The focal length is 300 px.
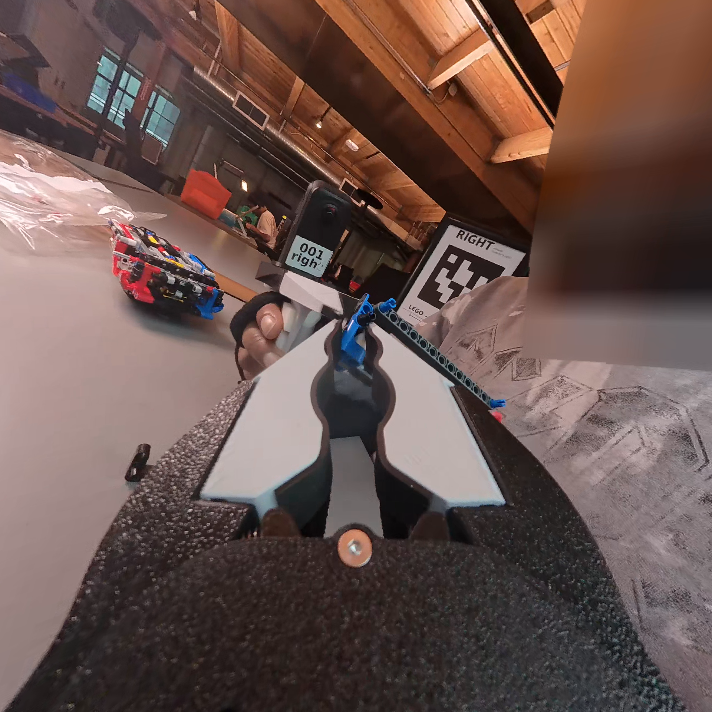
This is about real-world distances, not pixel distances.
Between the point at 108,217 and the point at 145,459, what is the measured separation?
438 millimetres

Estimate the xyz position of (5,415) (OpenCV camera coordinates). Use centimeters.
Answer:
(-20.7, 3.5, 17.6)

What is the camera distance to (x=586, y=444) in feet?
0.71

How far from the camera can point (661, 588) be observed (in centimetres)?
16.6

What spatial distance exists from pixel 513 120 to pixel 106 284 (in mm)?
4787

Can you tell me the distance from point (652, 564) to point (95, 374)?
1.322 feet

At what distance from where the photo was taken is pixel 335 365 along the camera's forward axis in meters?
0.14

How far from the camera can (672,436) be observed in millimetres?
189

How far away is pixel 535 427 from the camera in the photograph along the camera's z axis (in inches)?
9.65

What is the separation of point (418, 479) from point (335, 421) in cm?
30.4

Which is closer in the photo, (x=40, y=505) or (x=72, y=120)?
(x=40, y=505)

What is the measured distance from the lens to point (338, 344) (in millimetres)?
127

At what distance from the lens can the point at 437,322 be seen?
42.6 centimetres

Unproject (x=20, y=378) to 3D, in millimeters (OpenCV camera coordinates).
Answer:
(-229, 15, 204)

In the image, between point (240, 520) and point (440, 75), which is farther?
point (440, 75)

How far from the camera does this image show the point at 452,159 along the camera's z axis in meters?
3.96

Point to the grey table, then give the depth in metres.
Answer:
[77,366], 0.241 metres

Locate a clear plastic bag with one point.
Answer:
(50,200)

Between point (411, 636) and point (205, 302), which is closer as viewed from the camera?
point (411, 636)

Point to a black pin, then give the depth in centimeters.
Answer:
(137, 462), 17.9 centimeters
